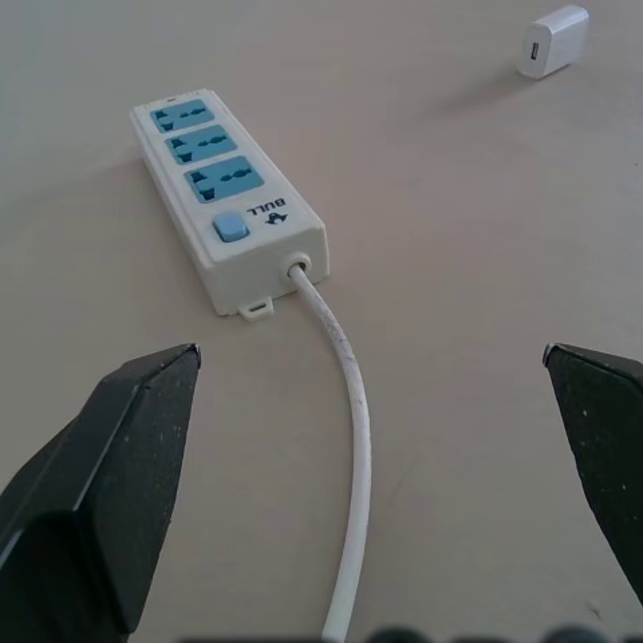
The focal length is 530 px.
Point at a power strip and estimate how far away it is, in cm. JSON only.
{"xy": [245, 224], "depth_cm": 23.1}
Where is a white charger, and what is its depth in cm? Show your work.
Pixel: (555, 39)
Edges: (520, 57), (587, 26)
Span in the image = √((587 − 520)² + (57 − 26)²) = 74 px
True span ≈ 5.4 cm
Distance = focal length × true span / span in the image = 530 × 5.4 / 74 = 38.7 cm
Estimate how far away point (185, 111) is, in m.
0.304
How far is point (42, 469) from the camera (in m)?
0.062
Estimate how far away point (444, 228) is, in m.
0.278
